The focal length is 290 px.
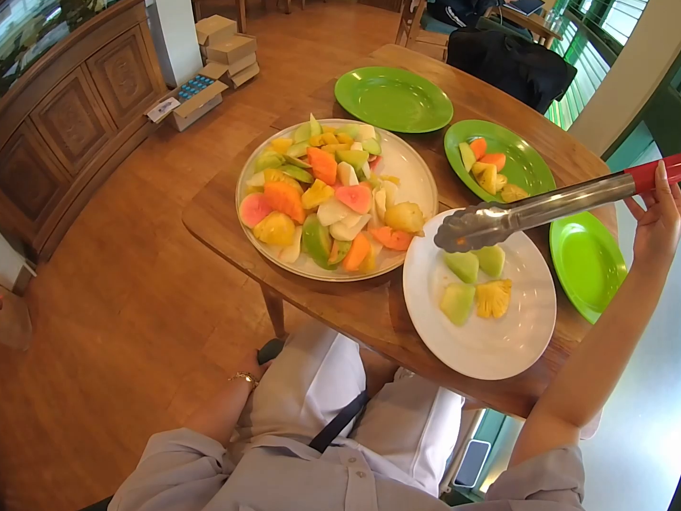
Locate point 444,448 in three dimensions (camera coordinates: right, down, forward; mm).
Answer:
(189, 365, 436)

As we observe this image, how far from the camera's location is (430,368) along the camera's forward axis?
29.7cm

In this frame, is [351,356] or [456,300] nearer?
[456,300]

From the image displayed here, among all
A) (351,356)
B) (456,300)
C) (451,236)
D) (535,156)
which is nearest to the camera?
(451,236)

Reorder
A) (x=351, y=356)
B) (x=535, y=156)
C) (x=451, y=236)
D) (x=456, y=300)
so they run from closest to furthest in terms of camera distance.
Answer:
1. (x=451, y=236)
2. (x=456, y=300)
3. (x=535, y=156)
4. (x=351, y=356)

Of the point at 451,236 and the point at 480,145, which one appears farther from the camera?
the point at 480,145

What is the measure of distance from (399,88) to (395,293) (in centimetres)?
37.6

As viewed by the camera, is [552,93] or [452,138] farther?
[552,93]

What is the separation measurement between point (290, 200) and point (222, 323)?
893 mm

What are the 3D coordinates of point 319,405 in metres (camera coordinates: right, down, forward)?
(-0.037, 0.245, 0.433)

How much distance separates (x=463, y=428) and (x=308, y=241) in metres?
0.779

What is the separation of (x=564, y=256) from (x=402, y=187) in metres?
0.277

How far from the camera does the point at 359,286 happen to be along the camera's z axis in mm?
328

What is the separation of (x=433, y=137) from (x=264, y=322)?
2.837 feet

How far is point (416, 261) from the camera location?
318 mm

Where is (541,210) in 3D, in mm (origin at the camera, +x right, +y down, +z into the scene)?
(185, -41, 221)

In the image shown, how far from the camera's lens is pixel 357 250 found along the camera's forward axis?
296 millimetres

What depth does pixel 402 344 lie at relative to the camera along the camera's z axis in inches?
12.06

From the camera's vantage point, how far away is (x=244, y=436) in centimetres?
38.8

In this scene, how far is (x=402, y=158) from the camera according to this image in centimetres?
40.2

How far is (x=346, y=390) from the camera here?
481 millimetres

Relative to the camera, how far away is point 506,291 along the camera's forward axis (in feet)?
1.064

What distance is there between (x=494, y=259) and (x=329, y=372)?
32.8cm
